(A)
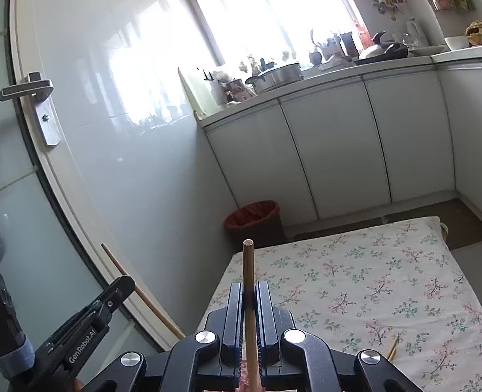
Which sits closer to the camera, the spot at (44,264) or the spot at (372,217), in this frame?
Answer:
the spot at (44,264)
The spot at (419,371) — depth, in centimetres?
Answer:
21.5 cm
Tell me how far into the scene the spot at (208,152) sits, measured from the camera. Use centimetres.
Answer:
118.4 cm
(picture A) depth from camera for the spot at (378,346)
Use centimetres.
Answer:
29.9 cm
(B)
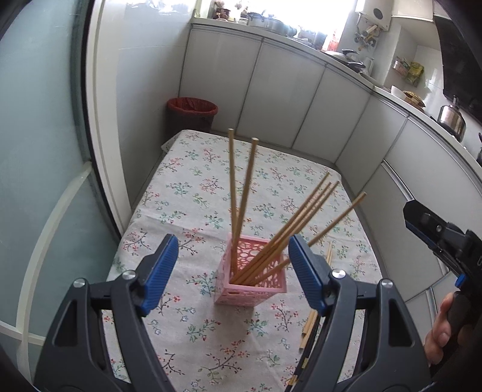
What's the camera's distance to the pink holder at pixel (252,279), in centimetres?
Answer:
23.4 cm
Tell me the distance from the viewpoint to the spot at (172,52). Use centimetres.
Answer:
62.8 cm
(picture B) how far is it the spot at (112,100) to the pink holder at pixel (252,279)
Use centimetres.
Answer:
33.4 cm
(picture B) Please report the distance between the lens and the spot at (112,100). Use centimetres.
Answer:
21.4 cm
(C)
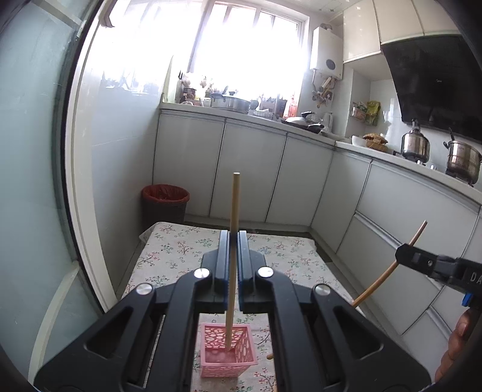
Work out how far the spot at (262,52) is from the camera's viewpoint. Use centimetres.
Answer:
143.4 cm
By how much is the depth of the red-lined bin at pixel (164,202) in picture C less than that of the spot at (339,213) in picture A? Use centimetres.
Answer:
32.6 cm
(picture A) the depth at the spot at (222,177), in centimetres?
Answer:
124.5 cm
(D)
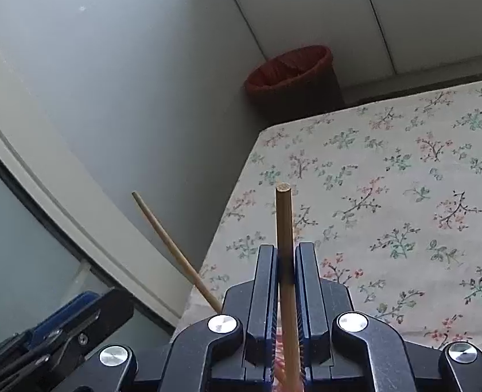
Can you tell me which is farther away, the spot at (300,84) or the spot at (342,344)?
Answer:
the spot at (300,84)
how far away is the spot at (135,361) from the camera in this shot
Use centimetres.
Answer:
7.6 cm
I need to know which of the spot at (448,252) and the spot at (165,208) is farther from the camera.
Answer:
the spot at (165,208)
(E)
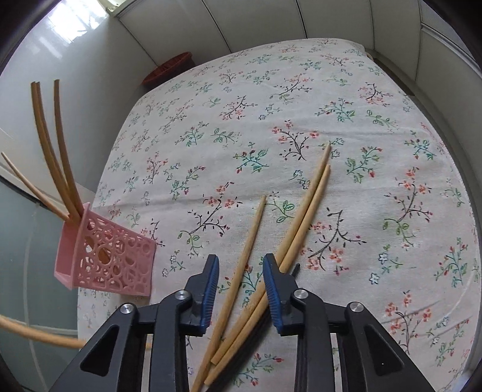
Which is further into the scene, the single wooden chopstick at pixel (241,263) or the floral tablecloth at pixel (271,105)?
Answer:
the floral tablecloth
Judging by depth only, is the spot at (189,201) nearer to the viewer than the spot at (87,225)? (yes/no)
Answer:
no
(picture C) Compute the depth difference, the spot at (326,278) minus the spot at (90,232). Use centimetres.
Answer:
23.6 cm
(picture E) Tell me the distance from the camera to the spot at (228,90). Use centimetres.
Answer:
27.6 cm
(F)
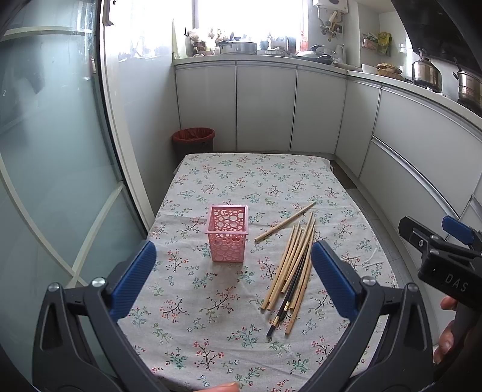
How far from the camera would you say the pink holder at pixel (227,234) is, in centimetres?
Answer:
31.7 cm
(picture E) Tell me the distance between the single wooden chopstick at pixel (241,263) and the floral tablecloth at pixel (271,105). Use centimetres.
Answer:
19.7 cm
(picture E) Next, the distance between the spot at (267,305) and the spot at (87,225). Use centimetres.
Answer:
16.4 cm
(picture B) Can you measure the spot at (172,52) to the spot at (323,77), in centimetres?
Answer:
84.3 cm
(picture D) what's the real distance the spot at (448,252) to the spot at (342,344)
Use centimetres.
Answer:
29.8 cm
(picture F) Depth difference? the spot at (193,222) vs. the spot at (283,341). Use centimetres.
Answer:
24.0 cm
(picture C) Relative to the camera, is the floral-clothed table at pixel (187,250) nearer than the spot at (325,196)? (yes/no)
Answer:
yes
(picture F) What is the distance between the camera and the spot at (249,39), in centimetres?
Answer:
129.5 cm
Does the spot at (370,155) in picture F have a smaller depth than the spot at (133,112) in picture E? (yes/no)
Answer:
no
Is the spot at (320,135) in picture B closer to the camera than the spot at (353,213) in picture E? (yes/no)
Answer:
no
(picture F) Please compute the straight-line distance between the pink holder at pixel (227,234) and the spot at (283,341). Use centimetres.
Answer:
22.3 cm
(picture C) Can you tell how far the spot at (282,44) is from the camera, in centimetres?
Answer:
140.7 cm
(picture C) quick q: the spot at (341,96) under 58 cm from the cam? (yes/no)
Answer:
no
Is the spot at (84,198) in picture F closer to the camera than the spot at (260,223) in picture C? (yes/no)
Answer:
yes
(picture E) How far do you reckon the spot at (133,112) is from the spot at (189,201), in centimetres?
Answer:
38.6 cm
